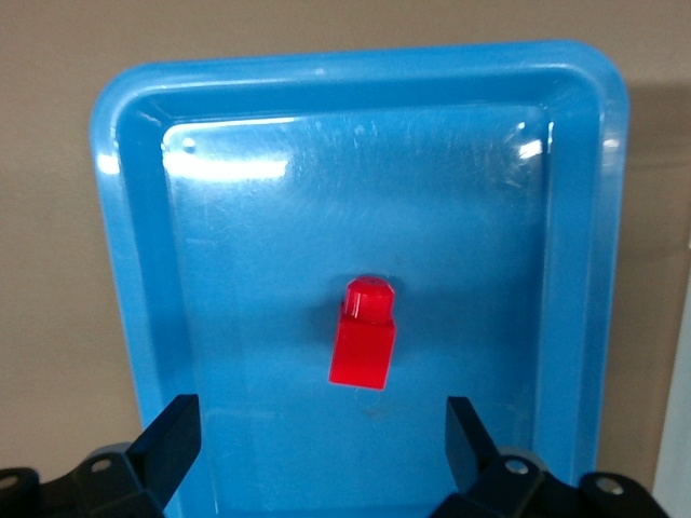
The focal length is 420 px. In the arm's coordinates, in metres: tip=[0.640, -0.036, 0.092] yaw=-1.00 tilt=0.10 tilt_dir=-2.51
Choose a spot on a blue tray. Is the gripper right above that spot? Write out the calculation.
Blue tray: at (451, 173)
Where the gripper would land: (331, 335)
Error right in the picture ~ 0.071 m
Error up in the picture ~ 0.096 m
Picture right, in the arm's axes = (cos(yaw), sin(yaw)) = (cos(-1.00), sin(-1.00)) = (0.540, -0.841)
Picture up, in the arm's axes = (-sin(yaw), cos(yaw)) = (0.841, 0.540)
Move = error right * picture right + error up * picture up = 0.071 * (0.540, -0.841) + 0.096 * (0.841, 0.540) = (0.119, -0.008) m
New position = tip + move = (0.640, -0.036) + (0.119, -0.008) = (0.759, -0.044) m
Length of the move = sqrt(0.119**2 + (-0.008)**2) = 0.119 m
Lined up (within 0.02 m)? 0.119 >= 0.02, so no
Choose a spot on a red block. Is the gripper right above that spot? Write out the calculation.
Red block: at (363, 350)
Where the gripper would land: (331, 335)
Error right in the picture ~ 0.018 m
Error up in the picture ~ 0.003 m
Picture right, in the arm's axes = (cos(yaw), sin(yaw)) = (cos(-1.00), sin(-1.00)) = (0.540, -0.841)
Picture up, in the arm's axes = (-sin(yaw), cos(yaw)) = (0.841, 0.540)
Move = error right * picture right + error up * picture up = 0.018 * (0.540, -0.841) + 0.003 * (0.841, 0.540) = (0.012, -0.014) m
New position = tip + move = (0.640, -0.036) + (0.012, -0.014) = (0.652, -0.050) m
Length of the move = sqrt(0.012**2 + (-0.014)**2) = 0.018 m
Lined up (within 0.02 m)? 0.018 < 0.02, so yes
